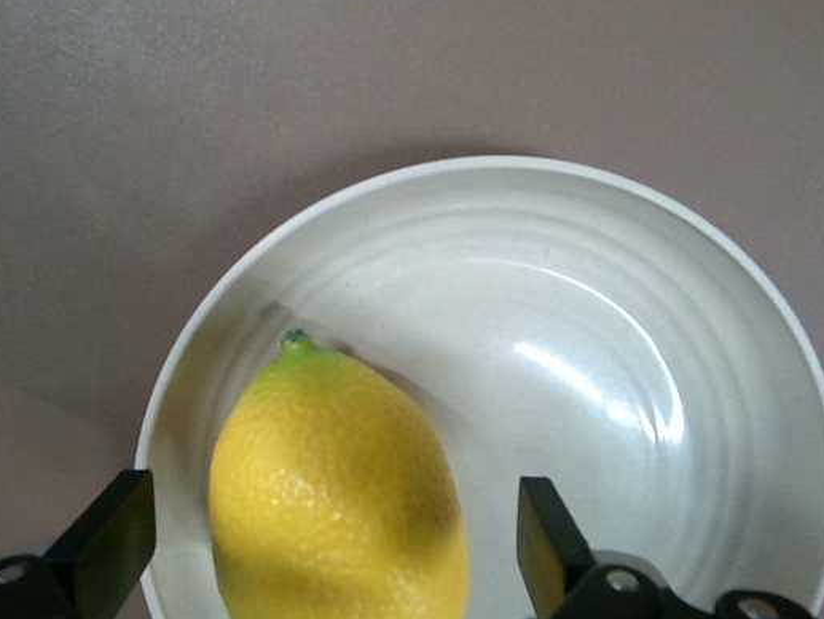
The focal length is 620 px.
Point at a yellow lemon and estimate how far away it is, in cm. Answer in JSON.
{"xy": [341, 512], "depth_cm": 13.2}
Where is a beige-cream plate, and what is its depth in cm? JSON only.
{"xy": [659, 362], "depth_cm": 18.5}
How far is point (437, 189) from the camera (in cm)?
16.5
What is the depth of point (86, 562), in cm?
11.6
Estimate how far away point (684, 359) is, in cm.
18.3
